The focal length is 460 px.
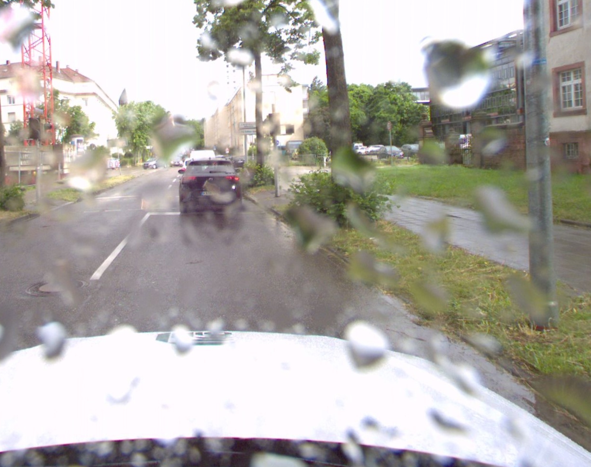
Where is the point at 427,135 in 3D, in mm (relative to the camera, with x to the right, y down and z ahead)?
(8023, -6377, 31964)

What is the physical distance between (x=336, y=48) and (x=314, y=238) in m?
3.76

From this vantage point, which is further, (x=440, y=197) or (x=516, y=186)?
(x=516, y=186)

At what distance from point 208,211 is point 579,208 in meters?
7.94

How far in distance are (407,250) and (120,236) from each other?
523 cm

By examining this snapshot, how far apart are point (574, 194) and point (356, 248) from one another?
7.05m

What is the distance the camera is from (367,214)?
929cm

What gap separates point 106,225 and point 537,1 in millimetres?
9208

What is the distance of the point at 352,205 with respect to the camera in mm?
9224

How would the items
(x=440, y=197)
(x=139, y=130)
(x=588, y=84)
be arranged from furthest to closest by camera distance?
(x=139, y=130) > (x=588, y=84) > (x=440, y=197)

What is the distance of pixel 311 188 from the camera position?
989 centimetres

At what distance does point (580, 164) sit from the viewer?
2106 cm

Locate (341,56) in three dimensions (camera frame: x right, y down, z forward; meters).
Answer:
(0.88, -3.53, 9.42)

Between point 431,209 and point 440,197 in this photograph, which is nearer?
point 431,209

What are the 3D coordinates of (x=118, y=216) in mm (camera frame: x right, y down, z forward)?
(-5030, -426, 12473)

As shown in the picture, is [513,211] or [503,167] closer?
[513,211]

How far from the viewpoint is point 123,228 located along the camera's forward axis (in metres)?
9.81

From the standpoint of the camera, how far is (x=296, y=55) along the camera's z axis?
21067mm

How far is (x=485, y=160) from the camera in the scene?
26448 millimetres

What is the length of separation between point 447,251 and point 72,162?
124 feet

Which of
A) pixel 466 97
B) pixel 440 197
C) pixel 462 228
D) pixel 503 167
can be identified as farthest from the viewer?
pixel 466 97

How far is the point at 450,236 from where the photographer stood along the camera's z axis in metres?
8.00

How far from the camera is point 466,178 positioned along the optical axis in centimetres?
1837
